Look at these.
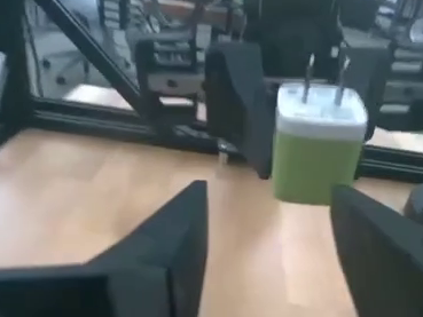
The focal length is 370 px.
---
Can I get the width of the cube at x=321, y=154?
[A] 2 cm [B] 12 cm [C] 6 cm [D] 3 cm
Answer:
[D]
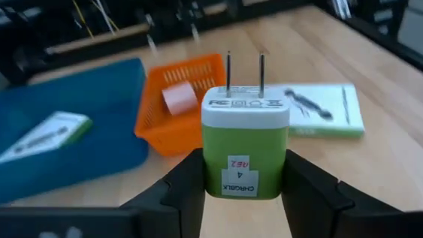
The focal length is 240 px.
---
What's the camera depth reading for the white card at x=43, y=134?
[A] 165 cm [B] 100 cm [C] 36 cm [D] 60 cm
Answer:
[C]
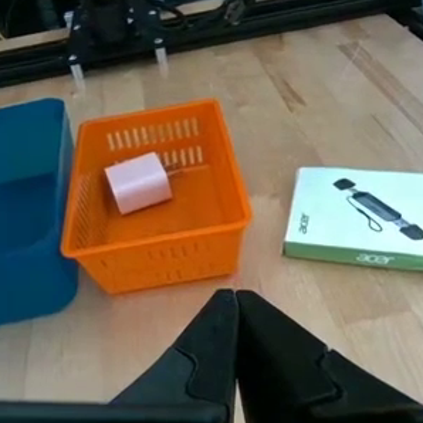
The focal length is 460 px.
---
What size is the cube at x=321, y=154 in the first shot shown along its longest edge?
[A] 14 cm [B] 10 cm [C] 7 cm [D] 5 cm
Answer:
[D]
